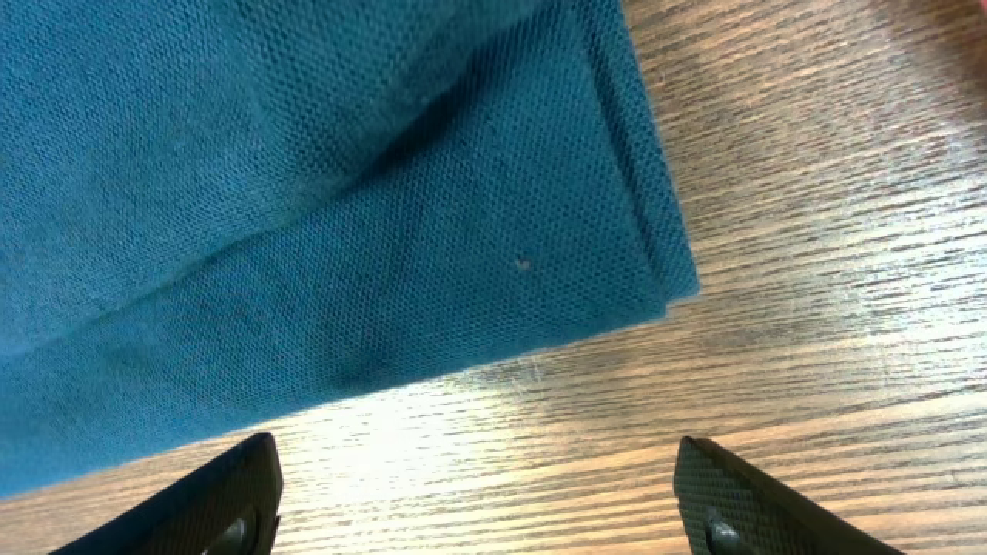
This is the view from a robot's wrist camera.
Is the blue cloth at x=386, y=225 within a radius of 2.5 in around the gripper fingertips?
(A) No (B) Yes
(B)
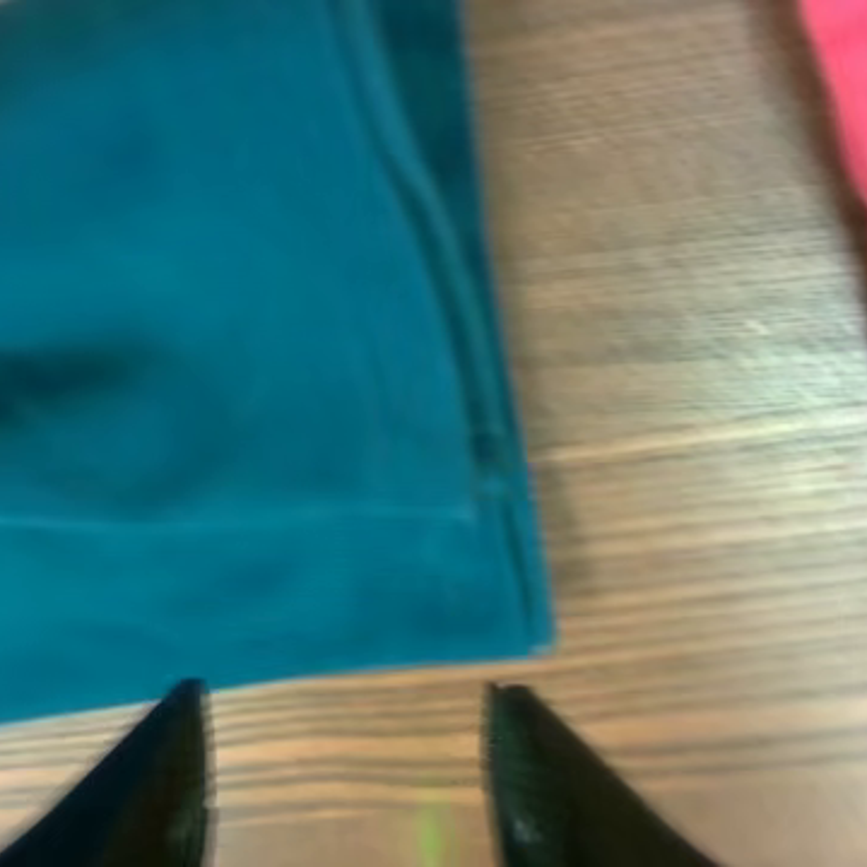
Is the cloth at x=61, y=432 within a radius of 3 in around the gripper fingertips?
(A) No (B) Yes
(A)
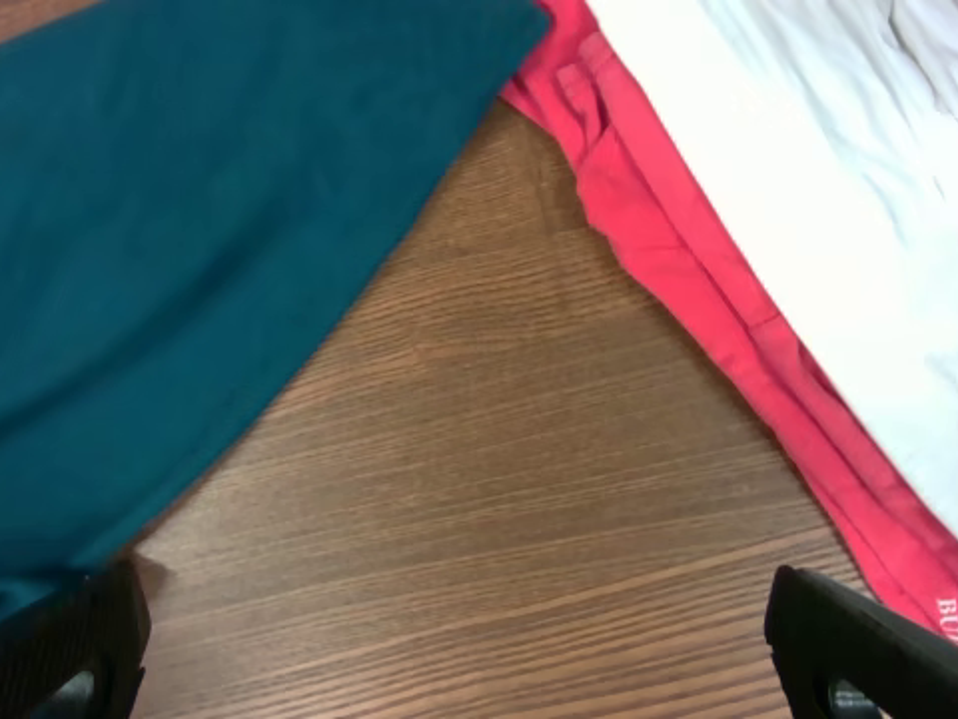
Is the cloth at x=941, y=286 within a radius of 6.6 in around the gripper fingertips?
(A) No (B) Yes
(A)
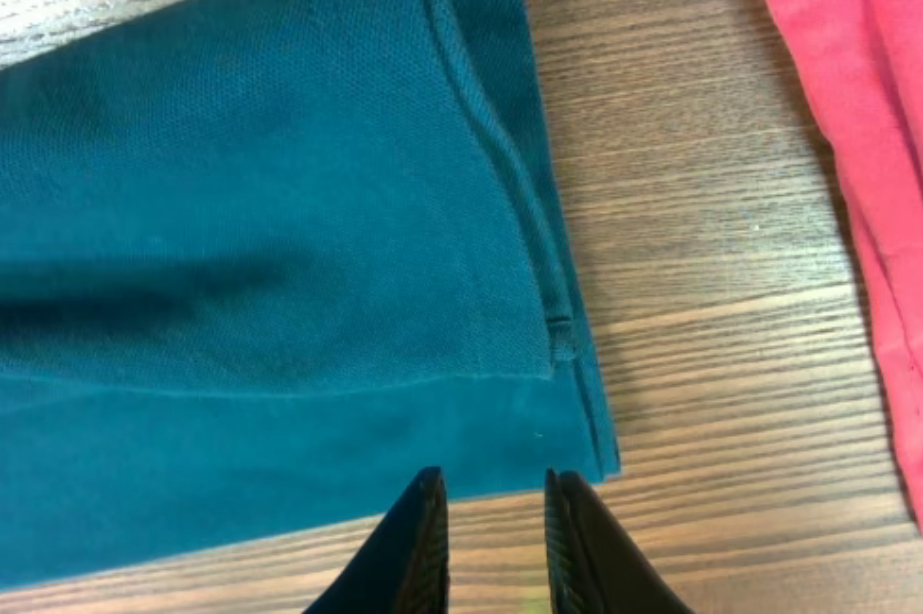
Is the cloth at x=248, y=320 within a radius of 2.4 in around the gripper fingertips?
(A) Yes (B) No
(B)
